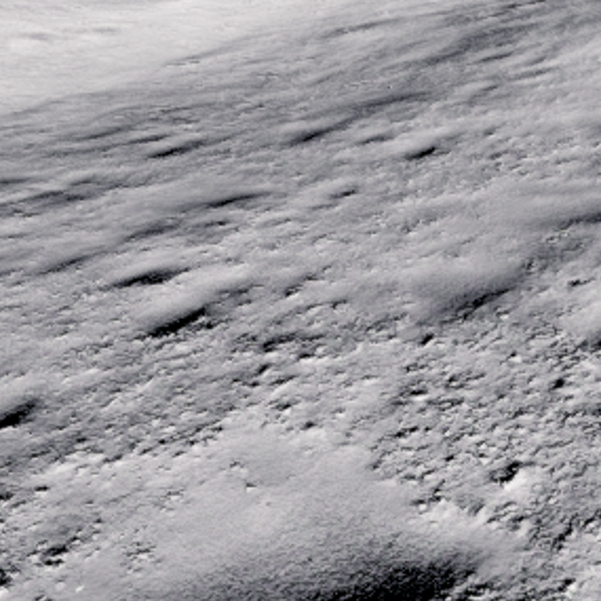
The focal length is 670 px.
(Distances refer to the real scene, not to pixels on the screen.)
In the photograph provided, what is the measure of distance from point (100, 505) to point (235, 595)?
41.6 inches

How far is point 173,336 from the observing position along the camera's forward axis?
5083mm

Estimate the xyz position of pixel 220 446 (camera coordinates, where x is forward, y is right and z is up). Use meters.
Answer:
(3.70, -0.42, -0.80)

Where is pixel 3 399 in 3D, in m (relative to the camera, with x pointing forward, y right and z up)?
(4.73, -1.92, -0.69)

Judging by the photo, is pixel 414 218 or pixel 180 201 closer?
pixel 414 218

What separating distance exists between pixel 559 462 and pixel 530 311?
57.8 inches

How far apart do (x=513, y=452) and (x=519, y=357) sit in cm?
84

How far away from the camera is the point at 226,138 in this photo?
10743mm

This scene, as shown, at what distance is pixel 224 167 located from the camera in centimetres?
925

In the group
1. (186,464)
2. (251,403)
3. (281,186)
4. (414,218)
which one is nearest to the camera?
(186,464)

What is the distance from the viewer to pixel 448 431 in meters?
3.36

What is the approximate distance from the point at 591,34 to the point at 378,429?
10.3 metres

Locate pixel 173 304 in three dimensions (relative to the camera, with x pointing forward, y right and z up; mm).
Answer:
(5597, -961, -72)

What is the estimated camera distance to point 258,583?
109 inches

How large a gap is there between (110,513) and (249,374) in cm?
126

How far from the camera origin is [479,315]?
4337mm

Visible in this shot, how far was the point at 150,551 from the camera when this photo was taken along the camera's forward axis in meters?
3.10

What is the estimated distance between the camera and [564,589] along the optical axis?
236cm

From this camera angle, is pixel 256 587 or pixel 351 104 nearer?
pixel 256 587

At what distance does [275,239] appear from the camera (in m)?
6.50

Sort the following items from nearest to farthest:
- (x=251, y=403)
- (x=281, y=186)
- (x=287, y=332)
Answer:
(x=251, y=403), (x=287, y=332), (x=281, y=186)

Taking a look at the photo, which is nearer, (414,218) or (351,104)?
(414,218)

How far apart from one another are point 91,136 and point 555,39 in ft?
26.0
